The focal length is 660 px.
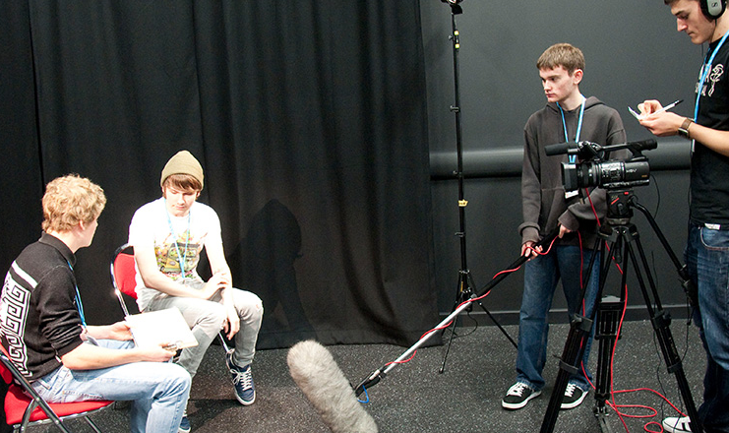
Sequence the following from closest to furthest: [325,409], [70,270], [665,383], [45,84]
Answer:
[70,270], [325,409], [665,383], [45,84]

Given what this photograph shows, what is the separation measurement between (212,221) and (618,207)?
6.10 ft

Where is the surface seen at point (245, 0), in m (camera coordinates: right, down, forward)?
(-0.71, -1.28, 3.96)

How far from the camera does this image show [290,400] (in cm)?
324

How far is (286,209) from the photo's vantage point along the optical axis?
13.5 ft

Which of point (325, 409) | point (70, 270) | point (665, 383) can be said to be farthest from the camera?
point (665, 383)

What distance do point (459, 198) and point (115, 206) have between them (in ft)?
6.73

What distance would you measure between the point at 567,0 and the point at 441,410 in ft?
8.57

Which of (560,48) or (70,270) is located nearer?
(70,270)

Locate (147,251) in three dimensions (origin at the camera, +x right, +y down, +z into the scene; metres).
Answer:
(-0.97, 0.16, 2.91)

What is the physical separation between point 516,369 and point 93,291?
248 cm

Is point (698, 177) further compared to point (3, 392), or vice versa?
point (3, 392)

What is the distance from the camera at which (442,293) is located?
4.30m

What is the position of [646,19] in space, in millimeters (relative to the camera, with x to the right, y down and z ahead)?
(1714, -1196, 4115)

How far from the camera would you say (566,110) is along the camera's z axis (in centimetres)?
295

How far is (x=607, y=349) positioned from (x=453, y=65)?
7.42ft

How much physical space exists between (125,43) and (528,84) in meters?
2.45

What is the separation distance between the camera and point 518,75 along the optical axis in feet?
13.6

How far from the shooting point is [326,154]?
161 inches

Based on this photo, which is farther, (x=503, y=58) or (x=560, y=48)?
(x=503, y=58)

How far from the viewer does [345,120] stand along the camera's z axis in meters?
4.05

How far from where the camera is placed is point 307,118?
4.05m

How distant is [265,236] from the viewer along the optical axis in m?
4.08
